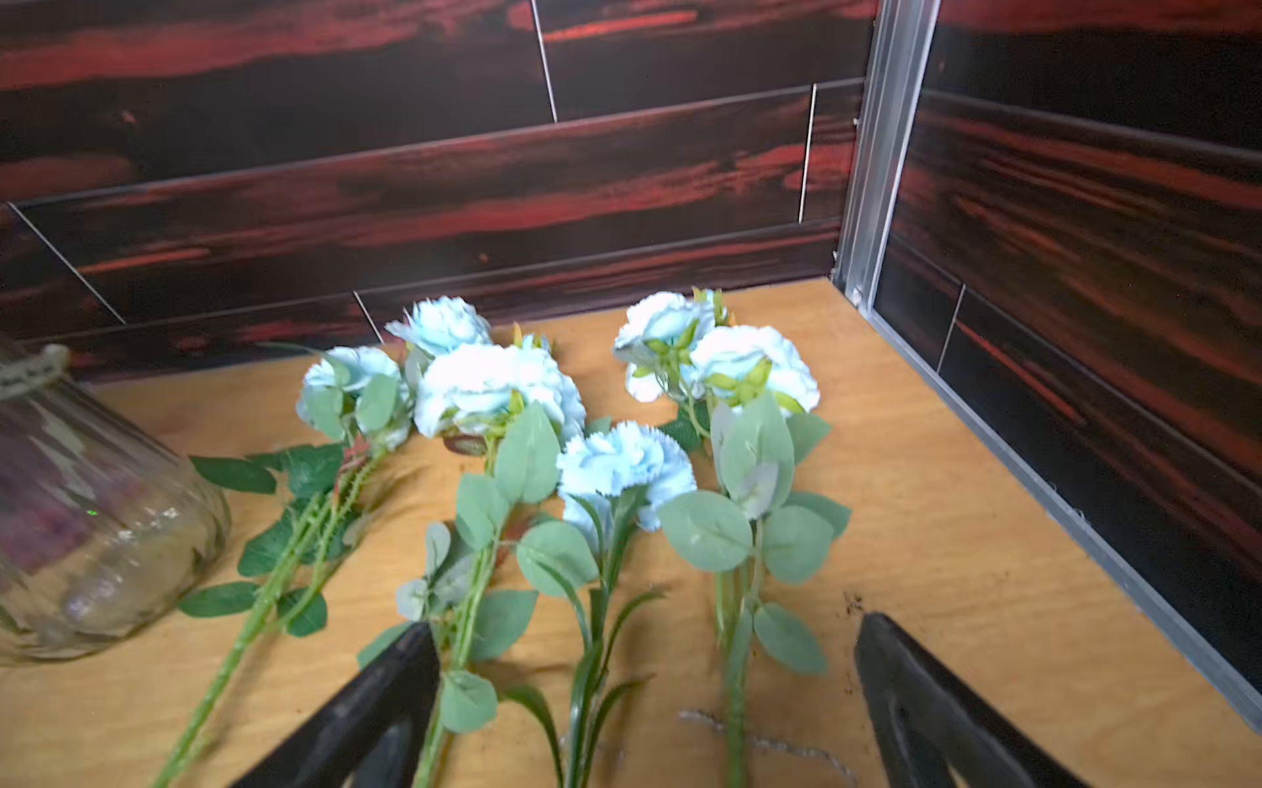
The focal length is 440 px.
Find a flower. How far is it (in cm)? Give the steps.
Position in the image: (470, 381)
Edges: (500, 424), (501, 347)
Size in the image = √((501 − 500)² + (424 − 347)²) = 77 px
True size ≈ 4.3 cm
Distance from the camera = focal length × true size ÷ size in the image = 440 × 4.3 ÷ 77 = 24.6 cm
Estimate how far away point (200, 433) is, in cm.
35.4
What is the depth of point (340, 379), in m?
0.292
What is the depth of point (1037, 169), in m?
0.271
